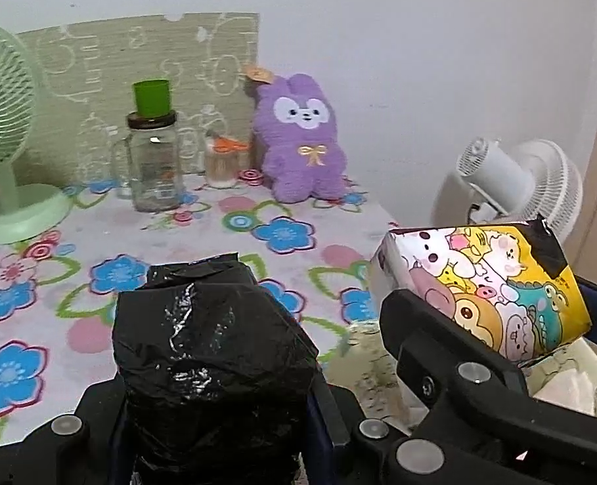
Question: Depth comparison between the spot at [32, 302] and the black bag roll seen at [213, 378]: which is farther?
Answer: spot at [32, 302]

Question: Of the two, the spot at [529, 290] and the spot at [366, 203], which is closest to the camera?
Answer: spot at [529, 290]

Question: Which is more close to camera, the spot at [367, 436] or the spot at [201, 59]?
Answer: spot at [367, 436]

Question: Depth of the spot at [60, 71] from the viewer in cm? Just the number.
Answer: 52.5

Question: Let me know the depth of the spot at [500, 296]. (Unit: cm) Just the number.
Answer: 11.0

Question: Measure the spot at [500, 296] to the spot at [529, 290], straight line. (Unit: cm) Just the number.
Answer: 1.3

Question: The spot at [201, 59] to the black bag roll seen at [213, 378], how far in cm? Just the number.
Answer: 63.4

